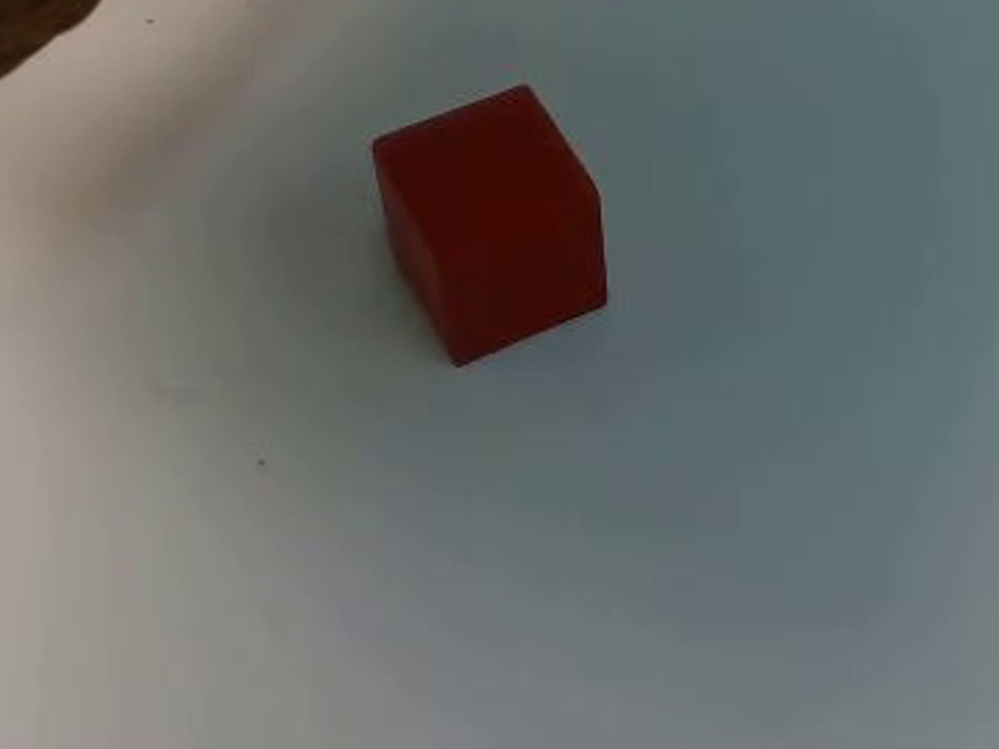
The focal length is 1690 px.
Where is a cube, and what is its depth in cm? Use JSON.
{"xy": [493, 224], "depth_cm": 45.5}
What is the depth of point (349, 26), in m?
0.588
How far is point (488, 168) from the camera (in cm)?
46.8
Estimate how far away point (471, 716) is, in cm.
41.8
